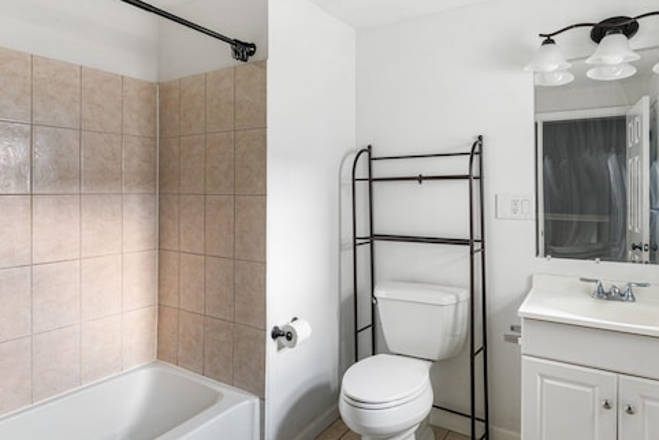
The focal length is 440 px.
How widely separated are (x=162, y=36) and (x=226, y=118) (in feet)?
2.35

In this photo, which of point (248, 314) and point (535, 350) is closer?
point (535, 350)

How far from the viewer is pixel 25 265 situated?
1843 millimetres

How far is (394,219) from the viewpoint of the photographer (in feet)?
8.23

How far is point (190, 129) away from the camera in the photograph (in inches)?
86.8

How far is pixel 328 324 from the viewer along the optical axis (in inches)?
95.4

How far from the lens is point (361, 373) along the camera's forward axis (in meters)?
1.96

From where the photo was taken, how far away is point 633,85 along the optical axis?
6.31 ft

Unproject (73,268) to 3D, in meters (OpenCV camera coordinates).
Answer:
(-1.17, 0.22, 2.01)

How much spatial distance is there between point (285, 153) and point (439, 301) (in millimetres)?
1007

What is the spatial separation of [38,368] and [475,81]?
95.6 inches

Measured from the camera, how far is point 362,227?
2607mm

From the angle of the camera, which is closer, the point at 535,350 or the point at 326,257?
the point at 535,350

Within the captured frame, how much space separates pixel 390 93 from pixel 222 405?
181 centimetres

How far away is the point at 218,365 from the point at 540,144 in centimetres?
187

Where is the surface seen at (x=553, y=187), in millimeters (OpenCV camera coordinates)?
(1054, -153, 2099)

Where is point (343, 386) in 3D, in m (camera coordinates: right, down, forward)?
(0.06, 0.69, 1.86)

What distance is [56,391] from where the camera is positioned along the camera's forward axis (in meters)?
1.97

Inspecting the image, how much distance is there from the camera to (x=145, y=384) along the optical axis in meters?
2.25

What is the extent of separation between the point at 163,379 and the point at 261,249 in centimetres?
91

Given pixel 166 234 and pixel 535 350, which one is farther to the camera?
pixel 166 234
